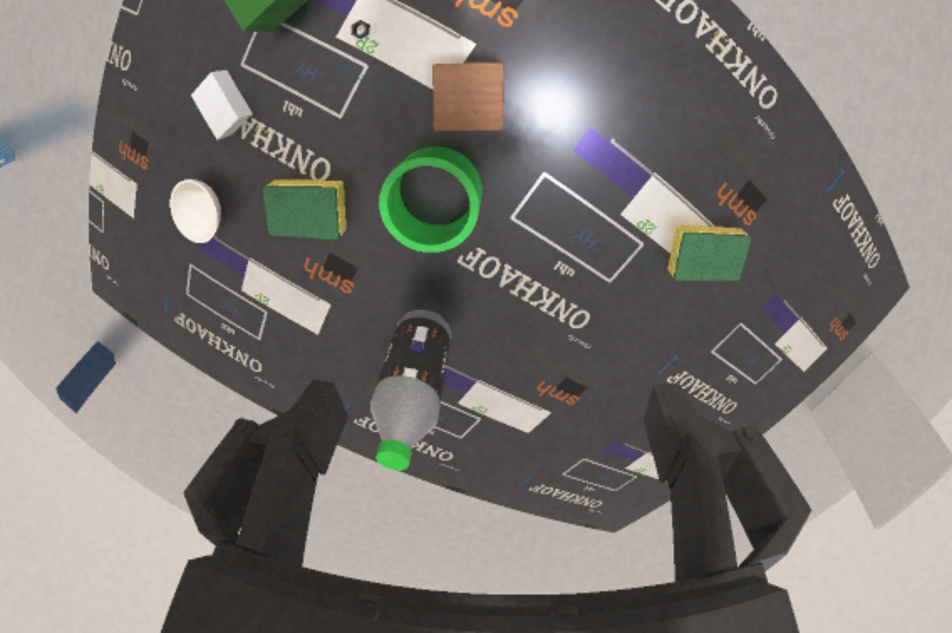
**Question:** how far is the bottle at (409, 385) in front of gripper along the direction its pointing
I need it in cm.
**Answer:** 17.6 centimeters or so.

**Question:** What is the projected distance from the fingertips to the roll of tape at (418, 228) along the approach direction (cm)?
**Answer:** The roll of tape at (418, 228): 28.1 centimeters.

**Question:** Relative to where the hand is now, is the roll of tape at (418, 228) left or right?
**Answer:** Pretty sure it's left.

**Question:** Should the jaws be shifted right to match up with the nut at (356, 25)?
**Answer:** Nope

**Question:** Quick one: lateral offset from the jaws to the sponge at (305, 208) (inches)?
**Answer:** It's 8.2 inches to the left.

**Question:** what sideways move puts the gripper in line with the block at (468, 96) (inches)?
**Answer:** Just about 1.3 inches to the left.

